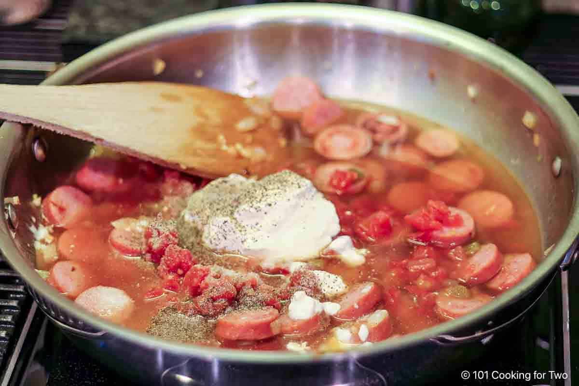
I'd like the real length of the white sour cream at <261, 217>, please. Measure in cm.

8.9

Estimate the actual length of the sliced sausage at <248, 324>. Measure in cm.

3.2

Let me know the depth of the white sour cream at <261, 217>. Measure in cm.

61.1

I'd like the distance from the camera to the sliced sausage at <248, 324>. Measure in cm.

54.1

